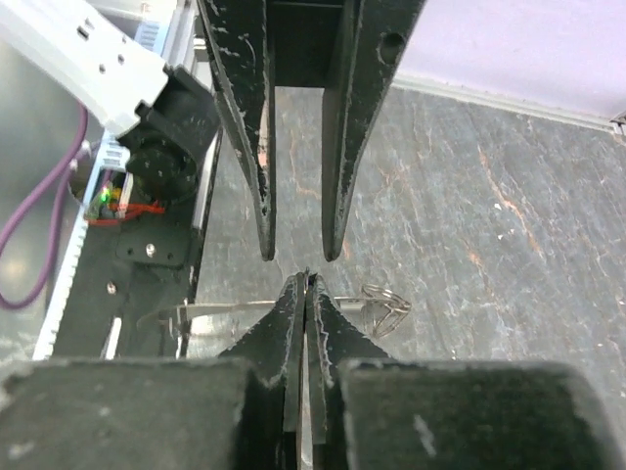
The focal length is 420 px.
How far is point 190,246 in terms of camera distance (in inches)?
17.88

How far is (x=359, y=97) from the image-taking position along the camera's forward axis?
137 mm

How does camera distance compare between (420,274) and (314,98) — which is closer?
(420,274)

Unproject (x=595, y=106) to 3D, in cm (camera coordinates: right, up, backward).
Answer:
(50.6, 23.1, -75.5)

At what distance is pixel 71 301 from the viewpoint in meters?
0.404

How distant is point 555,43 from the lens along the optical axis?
25.57 inches

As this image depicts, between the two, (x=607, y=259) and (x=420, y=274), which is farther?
(x=607, y=259)

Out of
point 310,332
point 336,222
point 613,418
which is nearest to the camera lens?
point 310,332

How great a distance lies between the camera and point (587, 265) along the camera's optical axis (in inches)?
22.64

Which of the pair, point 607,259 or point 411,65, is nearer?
point 607,259

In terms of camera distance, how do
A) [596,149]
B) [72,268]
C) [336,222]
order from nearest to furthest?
[336,222], [72,268], [596,149]

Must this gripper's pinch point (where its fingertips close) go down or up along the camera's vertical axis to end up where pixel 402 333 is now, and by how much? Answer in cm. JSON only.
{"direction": "down", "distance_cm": 9.3}

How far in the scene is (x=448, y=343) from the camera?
18.91 inches

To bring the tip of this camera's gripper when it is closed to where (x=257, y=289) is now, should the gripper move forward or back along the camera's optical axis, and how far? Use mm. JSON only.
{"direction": "forward", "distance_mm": 306}

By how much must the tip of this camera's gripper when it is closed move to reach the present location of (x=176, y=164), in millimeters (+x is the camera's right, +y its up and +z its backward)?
(-117, 78, -220)

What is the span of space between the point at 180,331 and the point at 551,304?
449 mm

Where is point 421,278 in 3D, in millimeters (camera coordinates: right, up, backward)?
(129, -52, -507)

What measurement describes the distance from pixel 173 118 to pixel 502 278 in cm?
42.7

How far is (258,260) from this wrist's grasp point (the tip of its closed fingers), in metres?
0.326

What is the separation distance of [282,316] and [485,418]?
75mm

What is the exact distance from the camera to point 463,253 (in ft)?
1.758

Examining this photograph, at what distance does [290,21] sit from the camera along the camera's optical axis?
0.149 meters

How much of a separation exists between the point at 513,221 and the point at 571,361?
0.618ft

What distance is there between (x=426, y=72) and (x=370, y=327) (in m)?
0.445

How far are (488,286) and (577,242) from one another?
17.3 cm

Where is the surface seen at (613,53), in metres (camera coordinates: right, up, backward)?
(0.470, 0.284, -0.659)

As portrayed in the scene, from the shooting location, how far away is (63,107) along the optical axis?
490 mm
